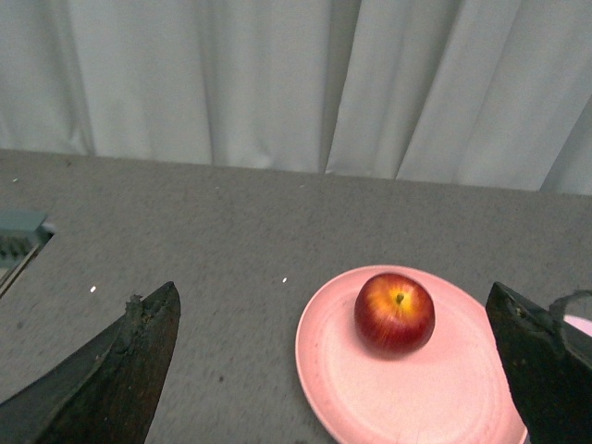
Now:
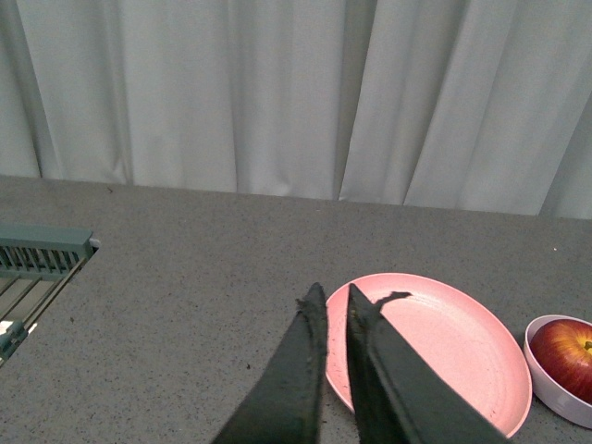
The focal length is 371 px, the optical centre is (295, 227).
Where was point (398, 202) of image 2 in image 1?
[390, 175]
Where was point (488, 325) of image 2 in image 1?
[486, 326]
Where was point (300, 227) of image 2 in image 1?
[282, 206]
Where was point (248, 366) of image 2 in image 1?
[221, 378]
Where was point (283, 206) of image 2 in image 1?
[264, 181]
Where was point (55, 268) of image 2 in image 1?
[8, 254]
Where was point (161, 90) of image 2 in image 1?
[117, 46]
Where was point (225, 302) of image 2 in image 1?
[196, 299]
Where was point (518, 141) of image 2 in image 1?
[525, 111]
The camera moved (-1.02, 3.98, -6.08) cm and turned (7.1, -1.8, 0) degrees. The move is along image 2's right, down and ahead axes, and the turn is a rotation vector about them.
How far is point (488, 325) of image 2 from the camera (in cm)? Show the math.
Same point in image 1: (486, 326)
Lens distortion: small
Corrected for the turn = (486, 326) rotated by (-7.1, 1.8, 0) degrees = (510, 379)
Disparity in y = 379 - 325 = 54 px
Pixels from centre = 379 - 227 = 152 px
Depth = (focal length * move down - pixels from centre * move ahead) / disparity = (371 * 3.98 - 152 * (-6.08)) / 54 = (1476.58 - (-924.16)) / 54 = 2400.74 / 54 = 44.5 cm
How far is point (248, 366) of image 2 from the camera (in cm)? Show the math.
Same point in image 1: (221, 378)
Lens distortion: small
Corrected for the turn = (221, 378) rotated by (-7.1, 1.8, 0) degrees = (229, 434)
Disparity in y = 434 - 366 = 68 px
Pixels from centre = 434 - 227 = 207 px
Depth = (focal length * move down - pixels from centre * move ahead) / disparity = (371 * 3.98 - 207 * (-6.08)) / 68 = (1476.58 - (-1258.56)) / 68 = 2735.14 / 68 = 40.2 cm
